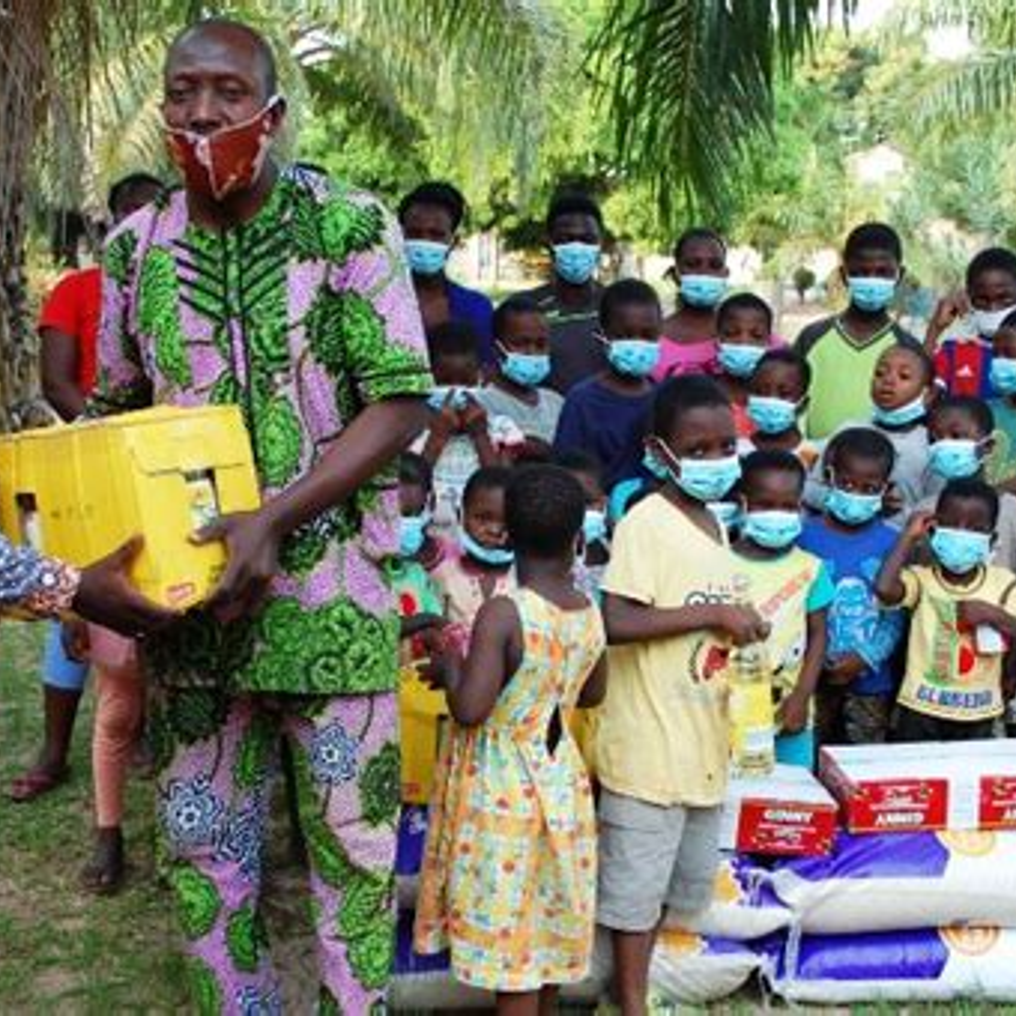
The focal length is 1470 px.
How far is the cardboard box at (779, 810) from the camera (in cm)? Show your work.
Opposite edges: (723, 810), (838, 810)
Physical span ~ 29.6 cm
Apparent span = 838 - 723 = 115 px
Distance = focal length * physical span / apparent span = 1470 * 29.6 / 115 = 378.4 cm
